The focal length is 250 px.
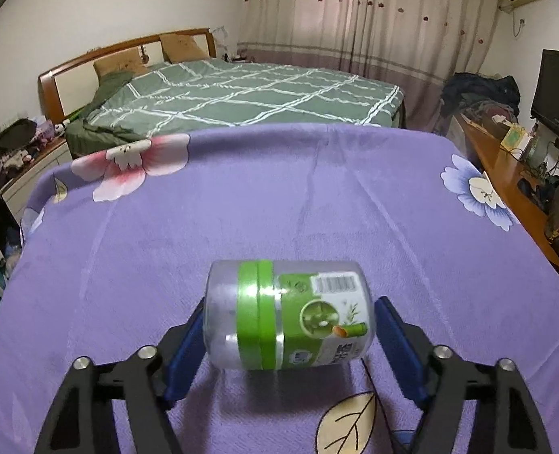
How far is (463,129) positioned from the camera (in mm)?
1170

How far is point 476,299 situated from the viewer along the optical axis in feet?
0.467

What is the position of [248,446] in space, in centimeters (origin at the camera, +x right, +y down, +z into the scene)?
(-1.7, 10.4, 8.4)

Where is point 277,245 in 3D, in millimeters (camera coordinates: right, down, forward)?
(-2, 13, 178)

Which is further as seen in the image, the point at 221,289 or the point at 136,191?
the point at 136,191

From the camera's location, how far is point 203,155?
0.261m

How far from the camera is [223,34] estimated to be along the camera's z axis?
203.4 cm

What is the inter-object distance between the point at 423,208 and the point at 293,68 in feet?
6.872

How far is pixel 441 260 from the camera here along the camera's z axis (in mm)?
171

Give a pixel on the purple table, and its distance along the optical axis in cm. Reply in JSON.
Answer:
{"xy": [253, 199], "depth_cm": 21.5}

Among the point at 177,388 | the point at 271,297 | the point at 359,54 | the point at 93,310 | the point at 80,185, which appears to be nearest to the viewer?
the point at 177,388

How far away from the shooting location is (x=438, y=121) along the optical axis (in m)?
2.093

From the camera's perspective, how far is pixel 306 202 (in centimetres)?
21.4

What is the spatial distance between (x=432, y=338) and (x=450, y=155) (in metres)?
0.289

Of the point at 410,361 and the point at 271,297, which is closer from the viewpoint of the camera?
the point at 410,361

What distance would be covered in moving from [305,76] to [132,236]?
1.779 metres

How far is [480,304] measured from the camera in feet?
0.456

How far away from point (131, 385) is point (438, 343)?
163 mm
